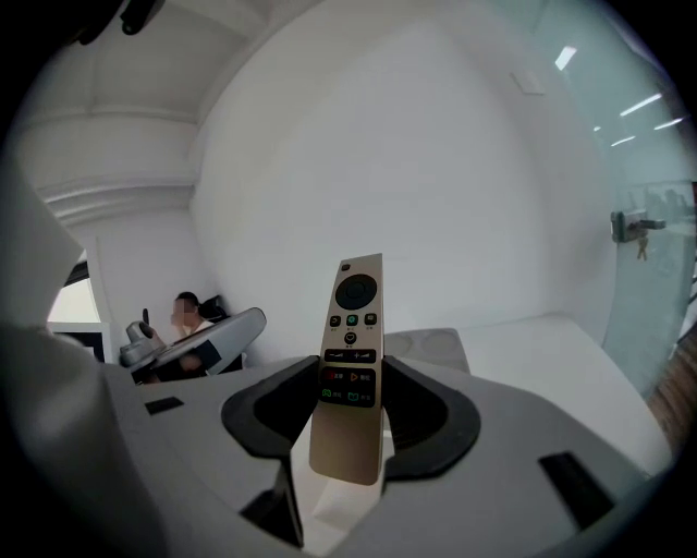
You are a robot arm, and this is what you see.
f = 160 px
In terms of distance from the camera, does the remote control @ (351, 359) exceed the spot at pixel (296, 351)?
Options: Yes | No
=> No
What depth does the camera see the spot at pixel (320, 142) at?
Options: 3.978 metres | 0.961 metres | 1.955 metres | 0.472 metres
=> 0.472 metres
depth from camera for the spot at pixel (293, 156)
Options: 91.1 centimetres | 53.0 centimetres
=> 53.0 centimetres
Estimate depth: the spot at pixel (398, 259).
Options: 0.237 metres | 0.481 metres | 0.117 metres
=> 0.481 metres
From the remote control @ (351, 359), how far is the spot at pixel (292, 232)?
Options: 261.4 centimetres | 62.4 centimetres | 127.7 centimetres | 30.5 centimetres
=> 62.4 centimetres
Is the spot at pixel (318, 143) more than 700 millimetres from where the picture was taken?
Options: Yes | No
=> No
